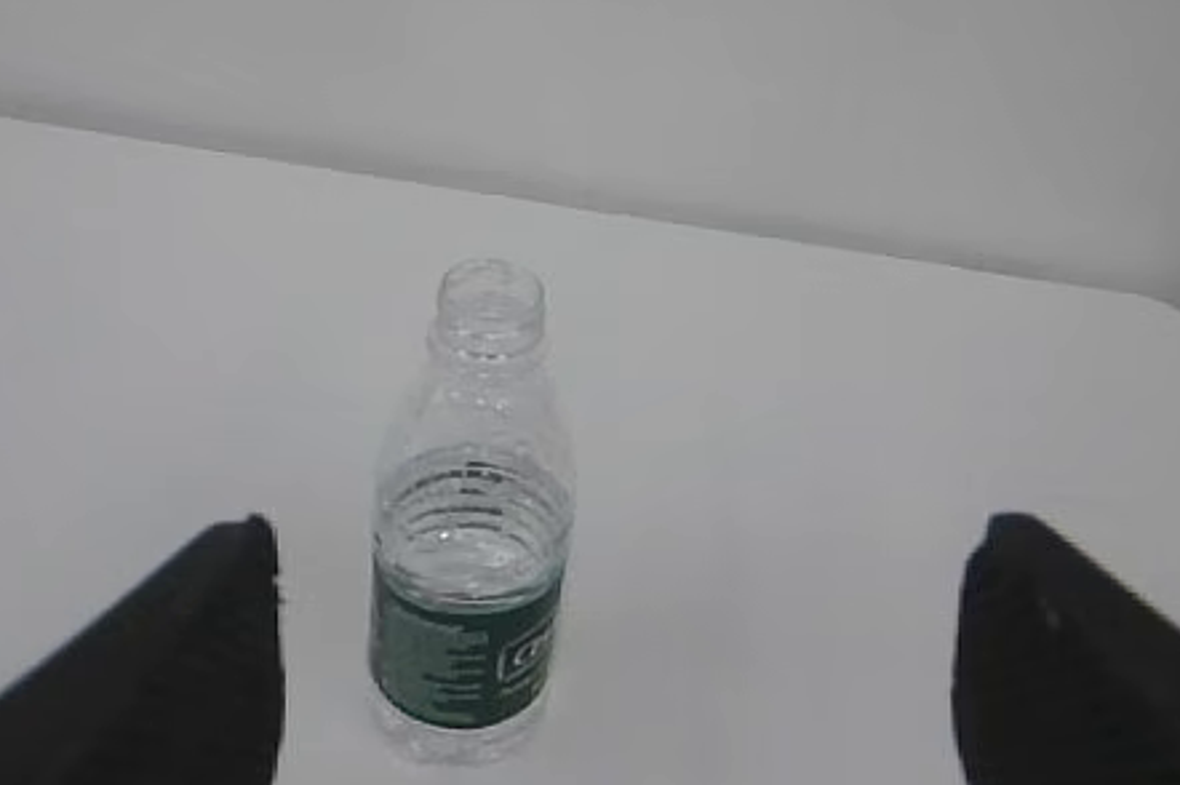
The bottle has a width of 58 millimetres.
